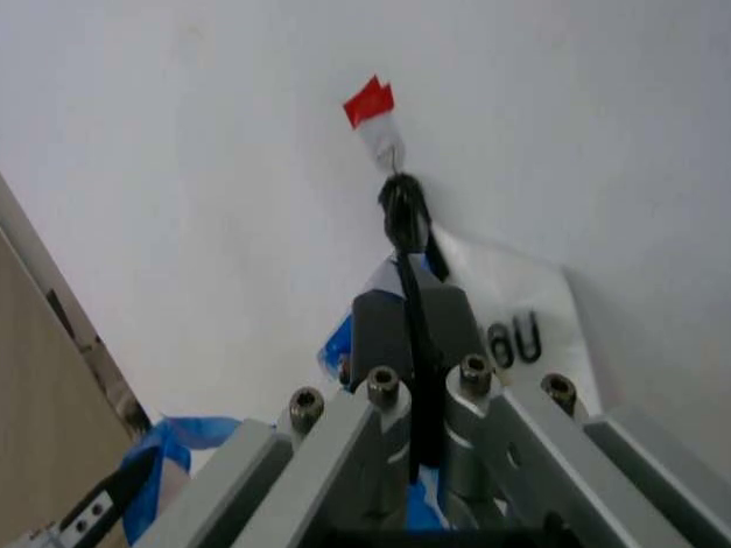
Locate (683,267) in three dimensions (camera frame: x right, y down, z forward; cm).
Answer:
(31.0, -0.5, 36.9)

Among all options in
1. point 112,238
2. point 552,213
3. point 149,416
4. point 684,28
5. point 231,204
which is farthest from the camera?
point 149,416

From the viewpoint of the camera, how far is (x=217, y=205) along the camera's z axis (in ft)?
1.886

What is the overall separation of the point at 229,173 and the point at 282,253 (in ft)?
0.379

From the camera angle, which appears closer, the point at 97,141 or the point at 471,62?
the point at 471,62

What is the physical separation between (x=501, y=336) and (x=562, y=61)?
0.697 feet

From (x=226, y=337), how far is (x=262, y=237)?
19.1cm

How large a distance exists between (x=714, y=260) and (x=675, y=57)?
148 millimetres

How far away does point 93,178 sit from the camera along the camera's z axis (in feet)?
2.194

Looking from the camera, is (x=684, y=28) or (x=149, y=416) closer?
(x=684, y=28)

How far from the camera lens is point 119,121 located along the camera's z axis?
0.597 metres

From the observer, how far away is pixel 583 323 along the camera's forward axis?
0.422 meters

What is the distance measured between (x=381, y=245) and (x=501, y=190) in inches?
6.05

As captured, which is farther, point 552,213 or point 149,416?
point 149,416

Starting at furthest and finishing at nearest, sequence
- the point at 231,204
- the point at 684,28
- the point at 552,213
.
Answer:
the point at 231,204
the point at 552,213
the point at 684,28

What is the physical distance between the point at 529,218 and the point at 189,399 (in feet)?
2.312

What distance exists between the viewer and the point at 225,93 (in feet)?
1.648

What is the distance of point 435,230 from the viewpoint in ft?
1.449

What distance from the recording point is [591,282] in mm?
406

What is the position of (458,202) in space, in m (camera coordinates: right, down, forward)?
(0.106, -0.061, 0.432)

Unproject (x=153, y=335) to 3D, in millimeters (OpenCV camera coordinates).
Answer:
(-432, 93, 762)

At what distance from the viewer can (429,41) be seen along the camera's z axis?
390 millimetres

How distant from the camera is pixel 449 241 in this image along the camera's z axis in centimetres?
43.7
